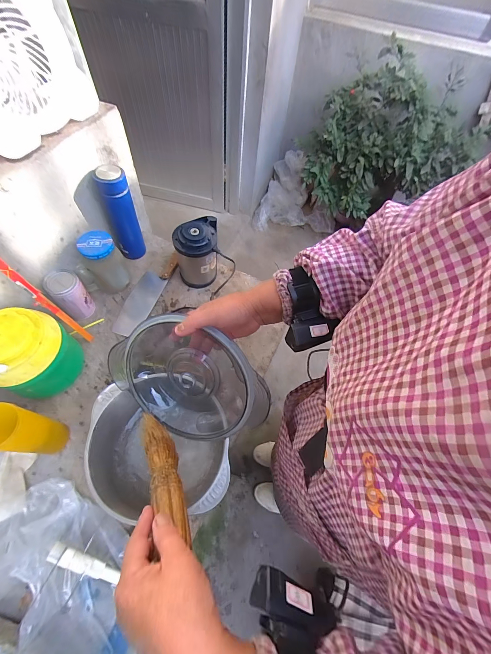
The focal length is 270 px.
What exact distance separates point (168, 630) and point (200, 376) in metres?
0.299

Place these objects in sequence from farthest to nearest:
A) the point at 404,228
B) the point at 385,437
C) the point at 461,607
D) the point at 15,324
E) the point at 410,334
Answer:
the point at 15,324, the point at 404,228, the point at 410,334, the point at 385,437, the point at 461,607

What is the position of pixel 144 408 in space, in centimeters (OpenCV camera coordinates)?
(-17.1, 13.8, 45.3)

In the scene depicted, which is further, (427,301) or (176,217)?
(176,217)

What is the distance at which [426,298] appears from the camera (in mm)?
197

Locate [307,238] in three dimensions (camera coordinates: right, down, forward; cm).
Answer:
(40.4, -59.0, 180.8)

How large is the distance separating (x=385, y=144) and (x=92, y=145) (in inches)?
45.37

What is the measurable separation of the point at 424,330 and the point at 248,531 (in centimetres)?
114.8

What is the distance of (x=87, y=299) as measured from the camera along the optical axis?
2.091 feet

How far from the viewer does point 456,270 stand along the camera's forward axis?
181 millimetres

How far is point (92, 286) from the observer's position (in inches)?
26.50

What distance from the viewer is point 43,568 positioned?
0.386m

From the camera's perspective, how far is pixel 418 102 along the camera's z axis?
1.043m

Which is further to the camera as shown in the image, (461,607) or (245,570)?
(245,570)

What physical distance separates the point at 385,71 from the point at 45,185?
1328mm

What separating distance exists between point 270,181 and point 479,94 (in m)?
1.118

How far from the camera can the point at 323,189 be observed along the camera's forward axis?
1314 mm

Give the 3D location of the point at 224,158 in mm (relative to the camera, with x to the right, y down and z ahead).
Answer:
(-127, -990, 1598)

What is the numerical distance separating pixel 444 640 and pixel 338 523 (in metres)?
0.166

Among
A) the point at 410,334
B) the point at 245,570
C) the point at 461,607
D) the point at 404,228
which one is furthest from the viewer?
the point at 245,570

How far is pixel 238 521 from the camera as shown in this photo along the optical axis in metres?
1.038

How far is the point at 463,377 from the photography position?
0.137 meters

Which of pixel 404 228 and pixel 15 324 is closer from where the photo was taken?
pixel 404 228
